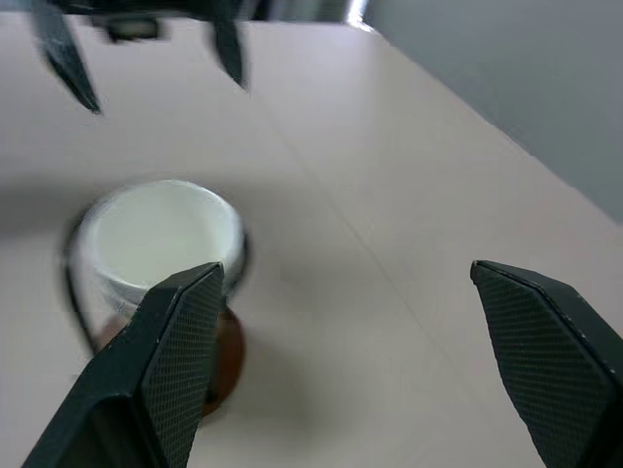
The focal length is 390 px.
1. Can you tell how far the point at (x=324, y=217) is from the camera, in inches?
16.2 in
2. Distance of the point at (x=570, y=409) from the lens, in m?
0.065 m
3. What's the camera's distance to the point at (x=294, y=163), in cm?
46.2 cm
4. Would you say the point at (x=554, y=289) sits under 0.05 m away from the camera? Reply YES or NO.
NO
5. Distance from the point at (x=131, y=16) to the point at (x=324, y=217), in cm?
25.7 cm
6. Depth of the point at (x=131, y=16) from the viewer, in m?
0.200 m
